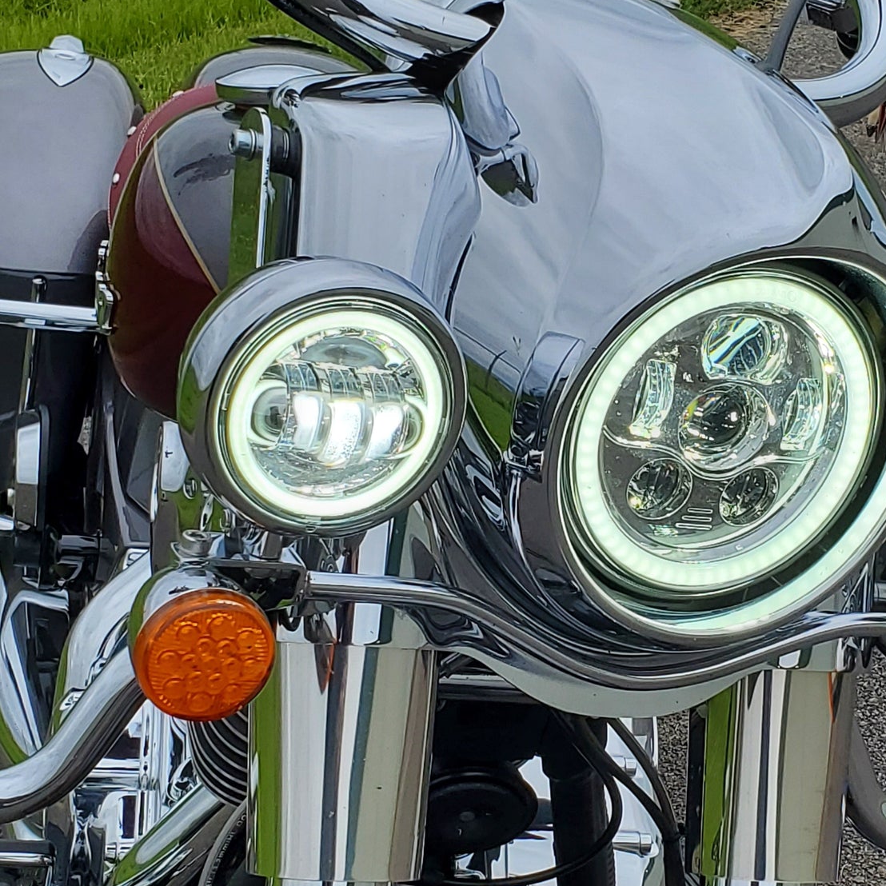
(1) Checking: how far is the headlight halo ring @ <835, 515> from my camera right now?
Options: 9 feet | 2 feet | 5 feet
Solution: 5 feet
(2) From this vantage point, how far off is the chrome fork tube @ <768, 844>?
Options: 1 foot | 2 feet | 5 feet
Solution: 5 feet
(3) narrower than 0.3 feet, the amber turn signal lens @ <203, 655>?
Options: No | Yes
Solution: Yes
